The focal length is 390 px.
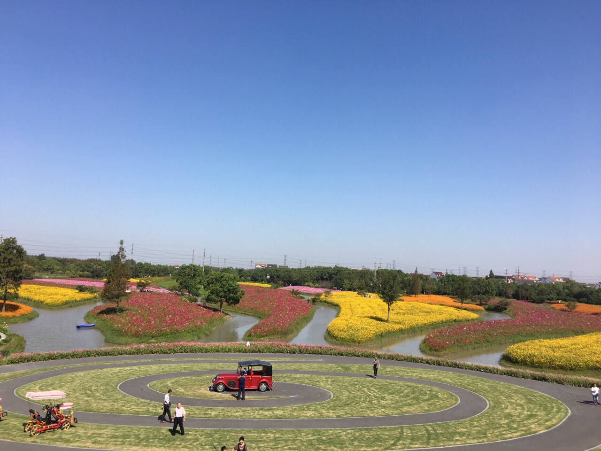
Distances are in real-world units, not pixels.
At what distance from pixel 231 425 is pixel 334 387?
10911 mm

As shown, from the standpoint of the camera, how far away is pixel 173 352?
41.1 meters

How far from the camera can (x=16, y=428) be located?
19422mm

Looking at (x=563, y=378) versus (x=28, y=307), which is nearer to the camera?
(x=563, y=378)

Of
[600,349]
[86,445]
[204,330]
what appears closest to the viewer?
[86,445]

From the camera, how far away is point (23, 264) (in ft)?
209

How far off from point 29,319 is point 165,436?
52.1 meters

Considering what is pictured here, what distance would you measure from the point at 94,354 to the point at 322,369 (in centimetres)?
2256

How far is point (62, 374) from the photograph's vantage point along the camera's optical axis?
31.0 metres

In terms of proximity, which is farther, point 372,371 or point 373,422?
point 372,371

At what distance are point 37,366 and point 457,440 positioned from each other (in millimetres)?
34179

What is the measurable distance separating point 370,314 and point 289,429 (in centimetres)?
5185

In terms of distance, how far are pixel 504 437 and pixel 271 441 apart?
12.6 metres

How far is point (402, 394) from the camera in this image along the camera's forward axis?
28422mm

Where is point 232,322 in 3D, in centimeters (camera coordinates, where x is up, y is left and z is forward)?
(-1676, 1167, 6638)

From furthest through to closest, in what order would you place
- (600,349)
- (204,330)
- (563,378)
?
1. (204,330)
2. (600,349)
3. (563,378)

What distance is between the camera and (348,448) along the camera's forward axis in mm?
18609

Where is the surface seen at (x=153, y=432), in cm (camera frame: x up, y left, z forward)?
(-1045, 742, 1950)

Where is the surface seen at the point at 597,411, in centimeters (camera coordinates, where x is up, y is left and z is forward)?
(-1262, -2018, 2622)

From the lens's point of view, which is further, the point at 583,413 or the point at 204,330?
the point at 204,330

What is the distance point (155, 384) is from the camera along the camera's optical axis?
93.4 ft

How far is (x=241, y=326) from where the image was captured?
63.3 m

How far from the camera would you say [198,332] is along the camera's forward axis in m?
53.9
